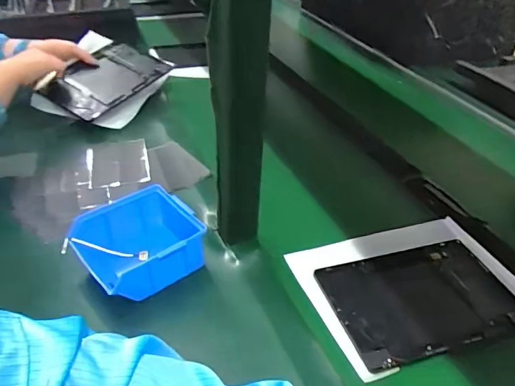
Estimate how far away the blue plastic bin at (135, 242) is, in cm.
55.5
